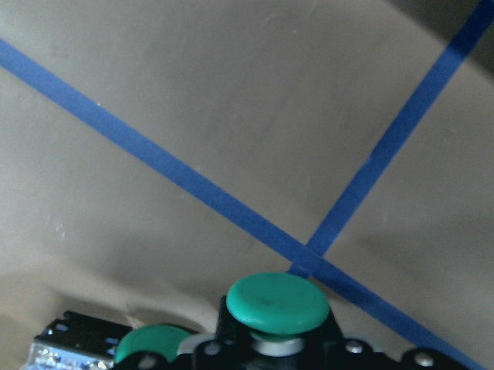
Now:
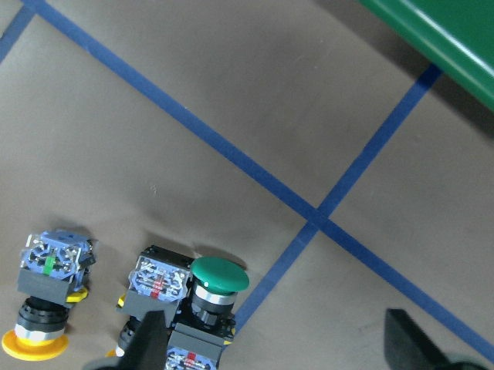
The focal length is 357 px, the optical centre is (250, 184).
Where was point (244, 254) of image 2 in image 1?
[202, 316]
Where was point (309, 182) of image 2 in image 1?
[292, 206]
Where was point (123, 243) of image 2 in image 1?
[23, 309]
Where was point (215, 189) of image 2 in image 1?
[153, 224]
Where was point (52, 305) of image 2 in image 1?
out of view
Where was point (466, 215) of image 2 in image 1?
out of view
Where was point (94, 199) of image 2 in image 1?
out of view
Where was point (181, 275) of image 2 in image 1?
[102, 367]
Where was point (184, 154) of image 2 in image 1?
[103, 175]
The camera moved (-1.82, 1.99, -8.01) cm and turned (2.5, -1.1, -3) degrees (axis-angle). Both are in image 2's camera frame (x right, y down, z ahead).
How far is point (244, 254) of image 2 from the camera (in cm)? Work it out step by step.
Match in image 1: (202, 316)
Lens distortion: small
Corrected for the turn = (202, 316) rotated by (-2.5, 1.1, 3) degrees = (201, 331)
Disparity in y = 331 - 254 = 77 px
Pixels from centre = 331 - 184 = 147 px
Depth = (focal length * move down - pixels from centre * move ahead) / disparity = (357 * 1.99 - 147 * (-8.01)) / 77 = (710.43 - (-1177.47)) / 77 = 1887.9 / 77 = 24.5 cm
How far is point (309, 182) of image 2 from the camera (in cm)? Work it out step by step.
Match in image 1: (292, 206)
Lens distortion: small
Corrected for the turn = (292, 206) rotated by (-2.5, 1.1, 3) degrees = (298, 224)
Disparity in y = 224 - 182 = 42 px
Pixels from centre = 224 - 184 = 40 px
Depth = (focal length * move down - pixels from centre * move ahead) / disparity = (357 * 1.99 - 40 * (-8.01)) / 42 = (710.43 - (-320.4)) / 42 = 1030.83 / 42 = 24.5 cm
